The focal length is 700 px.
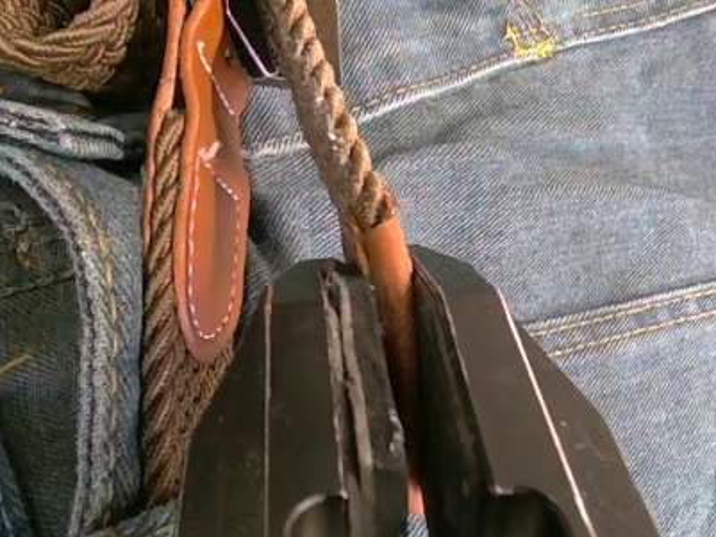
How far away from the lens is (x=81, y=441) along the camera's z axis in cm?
9.0

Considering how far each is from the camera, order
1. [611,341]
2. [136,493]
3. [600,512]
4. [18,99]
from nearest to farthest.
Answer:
[600,512]
[136,493]
[18,99]
[611,341]

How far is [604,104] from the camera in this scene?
216mm

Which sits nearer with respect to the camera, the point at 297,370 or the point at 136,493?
the point at 297,370

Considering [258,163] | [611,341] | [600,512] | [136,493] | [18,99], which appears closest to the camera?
[600,512]

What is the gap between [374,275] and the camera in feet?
0.27

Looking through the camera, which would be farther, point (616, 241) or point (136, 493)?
point (616, 241)

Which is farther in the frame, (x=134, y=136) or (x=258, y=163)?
(x=258, y=163)

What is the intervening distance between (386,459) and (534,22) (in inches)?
7.05

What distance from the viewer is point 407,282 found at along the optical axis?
82 mm

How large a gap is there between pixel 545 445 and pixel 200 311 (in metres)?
0.05

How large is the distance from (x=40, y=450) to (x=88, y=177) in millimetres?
45

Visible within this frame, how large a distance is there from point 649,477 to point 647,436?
1.1 cm

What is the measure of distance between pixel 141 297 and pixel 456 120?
117 millimetres

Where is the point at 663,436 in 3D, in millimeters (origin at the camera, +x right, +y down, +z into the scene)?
(82, 45, 196)

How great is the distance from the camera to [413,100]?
17.9 cm

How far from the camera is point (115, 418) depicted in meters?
0.09

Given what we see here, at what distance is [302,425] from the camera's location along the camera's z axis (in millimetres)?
63

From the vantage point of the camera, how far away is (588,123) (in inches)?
8.25

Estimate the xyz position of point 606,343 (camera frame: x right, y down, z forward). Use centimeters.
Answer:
(6.6, 2.0, 19.4)

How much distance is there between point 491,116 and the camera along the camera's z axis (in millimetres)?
192

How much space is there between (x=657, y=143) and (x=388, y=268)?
0.564 feet

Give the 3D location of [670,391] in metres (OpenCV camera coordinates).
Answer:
(0.086, 0.034, 0.201)
